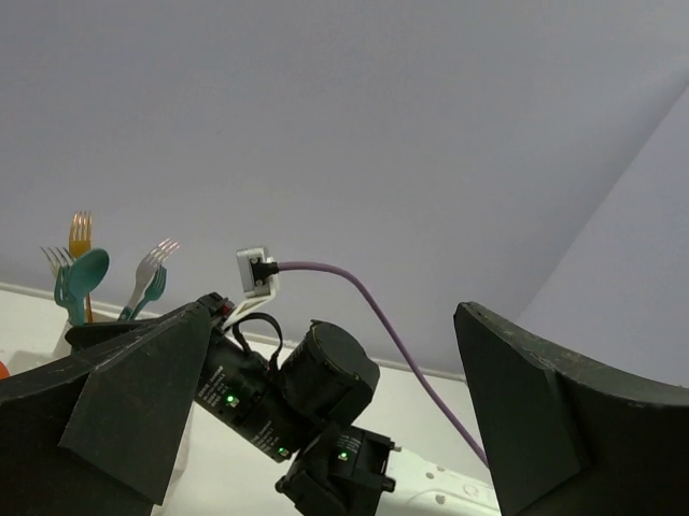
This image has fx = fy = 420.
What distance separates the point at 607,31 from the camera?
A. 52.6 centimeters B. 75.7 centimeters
B. 75.7 centimeters
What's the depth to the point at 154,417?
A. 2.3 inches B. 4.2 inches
B. 4.2 inches
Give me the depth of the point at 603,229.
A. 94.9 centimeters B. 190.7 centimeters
A. 94.9 centimeters
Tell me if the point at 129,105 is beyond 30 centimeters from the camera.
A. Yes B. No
A. Yes
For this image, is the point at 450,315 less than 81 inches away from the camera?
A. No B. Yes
B. Yes
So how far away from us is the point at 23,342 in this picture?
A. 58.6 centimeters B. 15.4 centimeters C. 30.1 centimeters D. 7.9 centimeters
A. 58.6 centimeters
